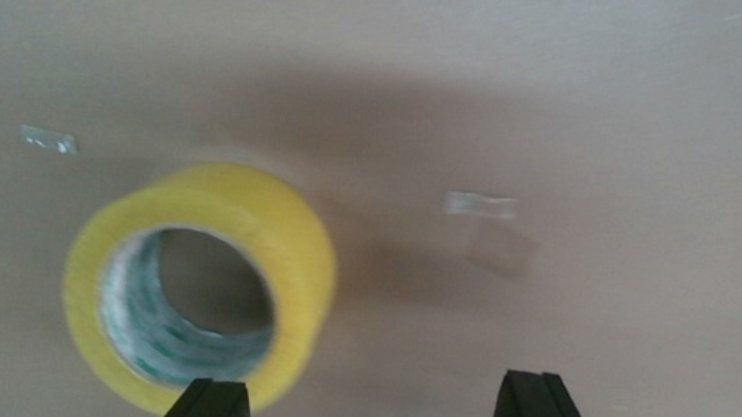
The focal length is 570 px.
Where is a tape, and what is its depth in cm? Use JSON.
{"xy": [146, 351], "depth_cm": 26.5}
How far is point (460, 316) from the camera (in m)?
0.288
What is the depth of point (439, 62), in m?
0.253
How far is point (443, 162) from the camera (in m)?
0.266
